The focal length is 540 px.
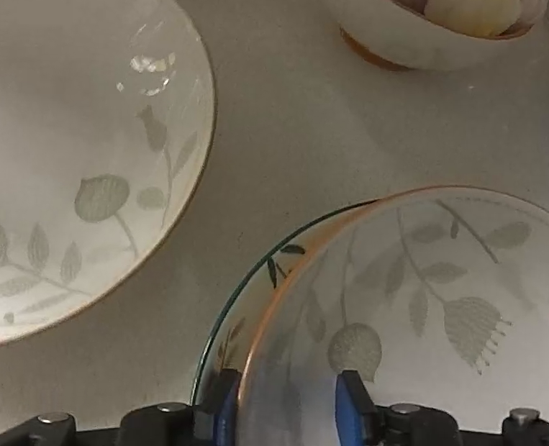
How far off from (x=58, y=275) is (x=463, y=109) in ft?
0.712

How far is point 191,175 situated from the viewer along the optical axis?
0.598ft

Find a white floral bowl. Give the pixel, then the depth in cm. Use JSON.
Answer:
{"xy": [452, 325], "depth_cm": 18.9}

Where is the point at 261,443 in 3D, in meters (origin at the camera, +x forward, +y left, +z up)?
(0.137, 0.004, -0.059)

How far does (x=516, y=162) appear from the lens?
272mm

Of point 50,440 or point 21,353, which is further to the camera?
point 21,353

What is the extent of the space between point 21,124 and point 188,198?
9.3 centimetres

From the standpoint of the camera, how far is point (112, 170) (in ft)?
0.694

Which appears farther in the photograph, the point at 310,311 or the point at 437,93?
the point at 437,93

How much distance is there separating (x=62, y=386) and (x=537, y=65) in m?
0.325

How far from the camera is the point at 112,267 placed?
0.604 ft

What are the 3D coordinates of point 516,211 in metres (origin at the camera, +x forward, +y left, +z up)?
(0.186, -0.089, 0.005)

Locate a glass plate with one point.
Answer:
(237, 324)

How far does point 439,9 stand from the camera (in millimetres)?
201

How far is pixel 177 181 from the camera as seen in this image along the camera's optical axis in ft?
0.620

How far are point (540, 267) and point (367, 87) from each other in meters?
0.125

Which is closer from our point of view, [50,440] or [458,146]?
[50,440]

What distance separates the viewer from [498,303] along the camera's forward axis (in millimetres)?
192

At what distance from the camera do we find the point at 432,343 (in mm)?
186
